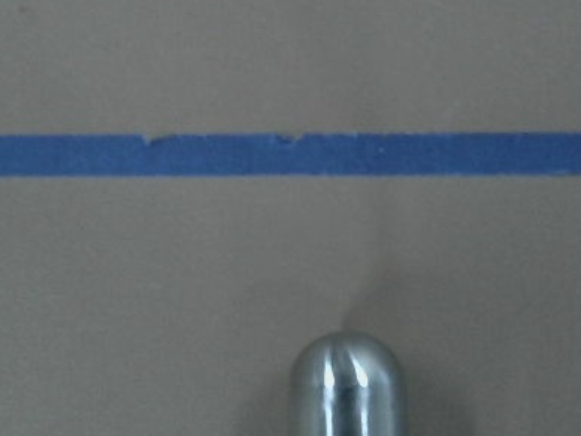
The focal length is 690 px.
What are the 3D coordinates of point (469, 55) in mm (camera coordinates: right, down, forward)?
(41, -37, 159)

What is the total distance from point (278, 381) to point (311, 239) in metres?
0.034

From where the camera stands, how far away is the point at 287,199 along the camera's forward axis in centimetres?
16.1

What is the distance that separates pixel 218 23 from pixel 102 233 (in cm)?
5.6

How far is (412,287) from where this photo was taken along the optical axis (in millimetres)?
159

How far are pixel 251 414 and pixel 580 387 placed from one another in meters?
0.076

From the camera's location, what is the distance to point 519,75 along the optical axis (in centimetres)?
15.9

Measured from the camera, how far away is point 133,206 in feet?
0.532

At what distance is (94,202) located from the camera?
0.534 ft

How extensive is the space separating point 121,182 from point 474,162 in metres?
0.082

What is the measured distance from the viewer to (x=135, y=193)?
0.162 meters

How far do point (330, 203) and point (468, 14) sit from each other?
54 millimetres

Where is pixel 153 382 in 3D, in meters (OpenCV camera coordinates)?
(-0.032, 0.039, 0.162)

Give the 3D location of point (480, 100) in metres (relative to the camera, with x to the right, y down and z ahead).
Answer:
(0.044, -0.027, 0.159)

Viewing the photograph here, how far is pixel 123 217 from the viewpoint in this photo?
0.162 meters

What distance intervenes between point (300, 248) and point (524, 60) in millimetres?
67

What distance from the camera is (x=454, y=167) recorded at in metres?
0.159

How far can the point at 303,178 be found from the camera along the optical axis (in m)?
0.160
